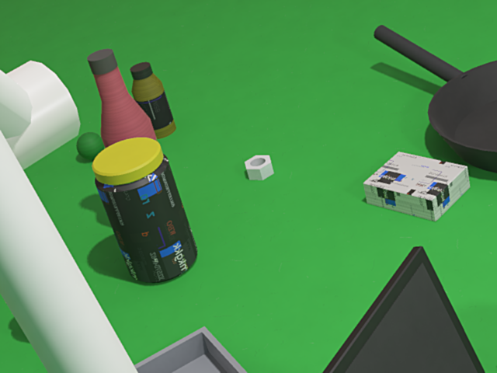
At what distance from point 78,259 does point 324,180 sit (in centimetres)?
31.3

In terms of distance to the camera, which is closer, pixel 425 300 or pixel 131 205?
pixel 425 300

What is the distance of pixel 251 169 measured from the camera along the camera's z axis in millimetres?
1163

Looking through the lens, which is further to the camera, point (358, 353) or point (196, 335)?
point (196, 335)

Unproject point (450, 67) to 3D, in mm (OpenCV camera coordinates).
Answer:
(262, -153, 1196)

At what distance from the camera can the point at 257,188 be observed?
3.782 feet

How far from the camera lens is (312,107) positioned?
130.3 cm

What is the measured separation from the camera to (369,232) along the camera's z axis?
1.02 meters

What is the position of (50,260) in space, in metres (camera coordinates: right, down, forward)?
(-0.102, 0.038, 0.476)

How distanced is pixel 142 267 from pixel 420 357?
0.44 meters

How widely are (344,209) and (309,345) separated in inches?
8.95

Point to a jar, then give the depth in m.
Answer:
(144, 210), 0.976 m

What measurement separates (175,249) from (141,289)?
6.2 centimetres

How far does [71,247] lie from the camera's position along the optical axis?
1140 mm

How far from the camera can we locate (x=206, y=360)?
35.34 inches

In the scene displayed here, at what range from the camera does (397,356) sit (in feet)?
2.05

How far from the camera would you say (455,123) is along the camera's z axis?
3.786 feet

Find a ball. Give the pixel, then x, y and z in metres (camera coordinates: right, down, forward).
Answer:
(89, 145), at (-0.224, -0.058, 1.304)

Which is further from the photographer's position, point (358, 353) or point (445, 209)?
point (445, 209)
